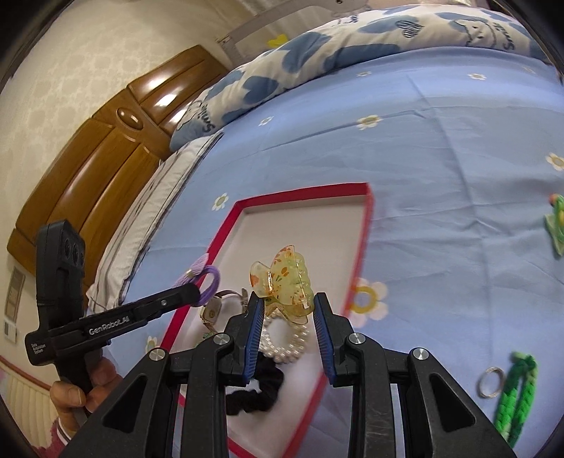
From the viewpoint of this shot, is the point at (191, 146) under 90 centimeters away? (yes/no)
Yes.
